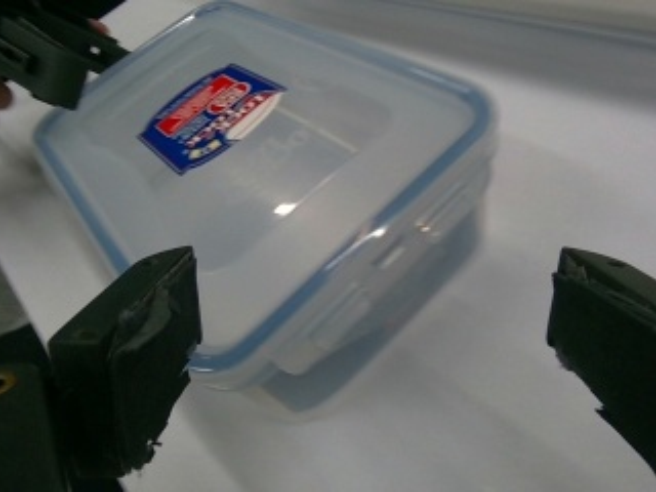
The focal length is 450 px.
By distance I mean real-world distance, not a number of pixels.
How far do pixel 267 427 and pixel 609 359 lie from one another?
0.421 feet

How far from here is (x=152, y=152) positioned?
0.564ft

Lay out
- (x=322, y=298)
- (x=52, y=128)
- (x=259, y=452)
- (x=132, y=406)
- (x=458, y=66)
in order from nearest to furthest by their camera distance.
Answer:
(x=132, y=406) → (x=322, y=298) → (x=259, y=452) → (x=52, y=128) → (x=458, y=66)

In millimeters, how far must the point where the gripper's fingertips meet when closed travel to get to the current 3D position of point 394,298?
76

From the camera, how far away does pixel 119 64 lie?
219 mm

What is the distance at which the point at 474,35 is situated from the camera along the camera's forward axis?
0.27 metres

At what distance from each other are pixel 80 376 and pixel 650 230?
7.51 inches

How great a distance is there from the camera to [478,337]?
0.17 m

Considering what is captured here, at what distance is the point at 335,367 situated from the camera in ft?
0.58

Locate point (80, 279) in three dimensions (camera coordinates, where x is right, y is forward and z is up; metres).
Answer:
(-0.136, 0.246, -0.019)

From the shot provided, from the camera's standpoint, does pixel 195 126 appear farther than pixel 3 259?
No

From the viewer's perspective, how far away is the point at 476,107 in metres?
0.13

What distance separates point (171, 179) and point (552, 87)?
0.19m

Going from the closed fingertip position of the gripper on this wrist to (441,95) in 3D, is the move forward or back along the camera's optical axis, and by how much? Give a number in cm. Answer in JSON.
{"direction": "forward", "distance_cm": 2.9}

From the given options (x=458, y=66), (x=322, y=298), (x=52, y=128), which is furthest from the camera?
(x=458, y=66)

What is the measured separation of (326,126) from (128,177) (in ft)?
0.26

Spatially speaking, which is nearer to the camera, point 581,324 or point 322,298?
point 581,324

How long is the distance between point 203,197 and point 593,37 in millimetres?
221

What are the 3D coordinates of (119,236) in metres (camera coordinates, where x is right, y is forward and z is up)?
(-0.071, 0.153, 0.003)

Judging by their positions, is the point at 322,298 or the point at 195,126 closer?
the point at 322,298

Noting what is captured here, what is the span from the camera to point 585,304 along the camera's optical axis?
0.268 ft

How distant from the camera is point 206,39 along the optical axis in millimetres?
210

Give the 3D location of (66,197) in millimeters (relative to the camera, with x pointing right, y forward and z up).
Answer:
(-104, 179, 19)

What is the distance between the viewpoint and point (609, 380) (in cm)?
7.7

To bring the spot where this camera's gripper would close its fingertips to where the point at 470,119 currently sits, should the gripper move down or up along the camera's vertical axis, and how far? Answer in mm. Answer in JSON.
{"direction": "up", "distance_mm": 44}

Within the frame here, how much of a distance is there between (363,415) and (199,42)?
0.18m

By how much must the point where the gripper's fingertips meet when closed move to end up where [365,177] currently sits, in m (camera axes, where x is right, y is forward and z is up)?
(0.001, 0.021, 0.027)
